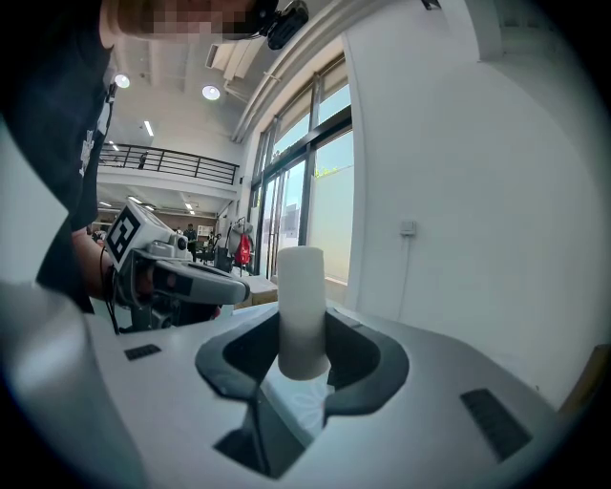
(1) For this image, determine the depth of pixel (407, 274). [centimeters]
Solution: Roughly 70.9cm.
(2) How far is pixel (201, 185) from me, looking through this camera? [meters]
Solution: Roughly 4.138m from the viewpoint.
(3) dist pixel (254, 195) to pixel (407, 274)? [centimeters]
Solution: Around 414.3cm, point to point.
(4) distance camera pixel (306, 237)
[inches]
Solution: Pixel (306, 237) sits about 76.2in away.
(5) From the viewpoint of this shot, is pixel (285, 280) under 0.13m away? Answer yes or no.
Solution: Yes
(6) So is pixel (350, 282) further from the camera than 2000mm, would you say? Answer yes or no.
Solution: No
